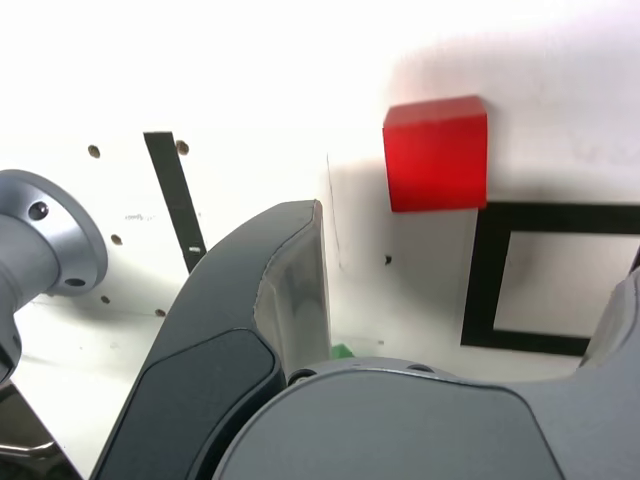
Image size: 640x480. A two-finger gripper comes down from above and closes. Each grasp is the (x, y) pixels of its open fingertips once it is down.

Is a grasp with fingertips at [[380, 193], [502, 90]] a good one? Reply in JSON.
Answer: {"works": true}

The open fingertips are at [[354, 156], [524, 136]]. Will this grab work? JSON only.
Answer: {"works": true}

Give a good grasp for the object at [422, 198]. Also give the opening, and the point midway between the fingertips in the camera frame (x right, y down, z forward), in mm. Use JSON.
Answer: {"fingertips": [[369, 153], [505, 138]], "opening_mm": 62, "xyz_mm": [56, -45, 185]}

